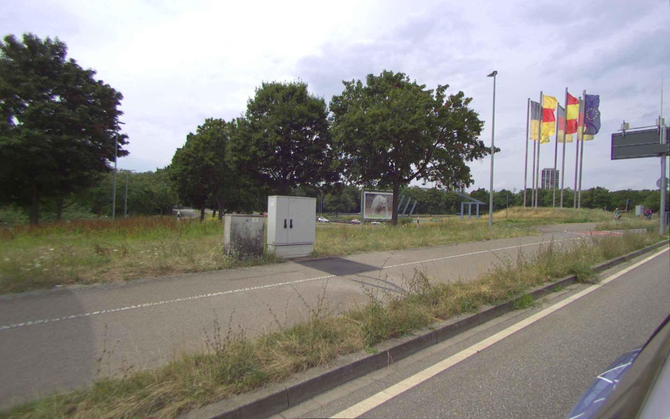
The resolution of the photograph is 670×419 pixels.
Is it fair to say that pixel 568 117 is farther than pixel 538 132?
No

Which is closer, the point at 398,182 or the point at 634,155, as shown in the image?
the point at 634,155

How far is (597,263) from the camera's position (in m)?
8.73

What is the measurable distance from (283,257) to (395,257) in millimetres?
2767

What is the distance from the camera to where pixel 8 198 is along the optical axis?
86.8ft

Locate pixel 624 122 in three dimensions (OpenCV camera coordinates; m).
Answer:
(17.30, -4.70, 20.38)

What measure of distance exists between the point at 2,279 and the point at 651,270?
1297 cm

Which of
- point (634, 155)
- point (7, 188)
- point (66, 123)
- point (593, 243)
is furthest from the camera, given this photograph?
point (7, 188)

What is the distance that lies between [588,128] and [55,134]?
226 feet

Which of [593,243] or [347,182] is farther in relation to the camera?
[347,182]

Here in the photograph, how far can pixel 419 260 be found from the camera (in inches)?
328

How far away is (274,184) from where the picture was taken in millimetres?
32824

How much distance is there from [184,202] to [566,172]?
195 ft

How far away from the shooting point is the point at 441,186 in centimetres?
3322

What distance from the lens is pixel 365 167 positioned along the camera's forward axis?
2820 cm

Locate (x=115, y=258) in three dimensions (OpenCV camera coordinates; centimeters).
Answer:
(-423, 100, 681)

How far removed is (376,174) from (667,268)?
20805mm

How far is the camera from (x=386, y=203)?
2696 inches

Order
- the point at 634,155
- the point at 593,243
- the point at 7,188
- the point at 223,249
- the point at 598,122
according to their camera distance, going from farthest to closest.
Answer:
1. the point at 598,122
2. the point at 7,188
3. the point at 634,155
4. the point at 593,243
5. the point at 223,249

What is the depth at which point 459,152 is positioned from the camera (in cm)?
2813

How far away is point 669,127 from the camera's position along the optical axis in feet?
60.7

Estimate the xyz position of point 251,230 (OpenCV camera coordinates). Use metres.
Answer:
(-1.69, 0.52, 7.36)

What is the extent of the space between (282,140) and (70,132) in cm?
1802
